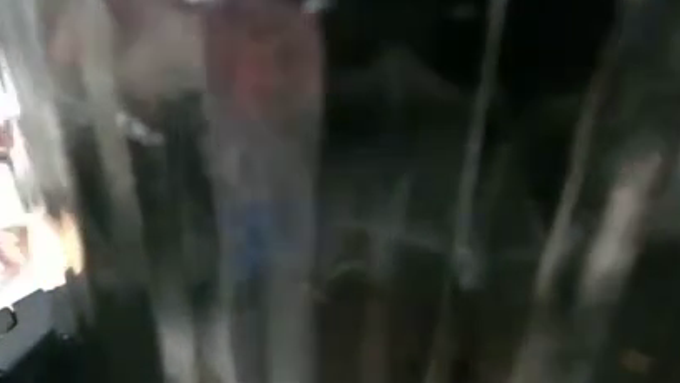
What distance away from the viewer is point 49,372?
0.210 ft

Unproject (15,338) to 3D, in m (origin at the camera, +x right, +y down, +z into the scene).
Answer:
(-0.040, 0.018, 0.062)

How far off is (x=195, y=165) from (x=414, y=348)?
0.030 m

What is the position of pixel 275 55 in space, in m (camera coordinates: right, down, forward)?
(-0.006, -0.012, 0.047)

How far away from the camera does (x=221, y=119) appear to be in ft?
0.161

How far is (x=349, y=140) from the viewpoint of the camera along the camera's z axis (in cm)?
5.0

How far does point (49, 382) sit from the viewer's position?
6.4 centimetres

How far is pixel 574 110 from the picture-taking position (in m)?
0.050

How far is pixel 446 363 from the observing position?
0.060 metres

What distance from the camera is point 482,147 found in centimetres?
5.1

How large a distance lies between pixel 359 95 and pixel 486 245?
0.020 metres

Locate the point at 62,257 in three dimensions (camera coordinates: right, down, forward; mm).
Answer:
(-33, 8, 61)

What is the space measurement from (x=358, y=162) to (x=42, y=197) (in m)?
0.037

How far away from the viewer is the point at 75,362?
0.222ft

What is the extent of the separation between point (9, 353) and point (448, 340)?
0.163 feet

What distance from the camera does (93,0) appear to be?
4.5 centimetres
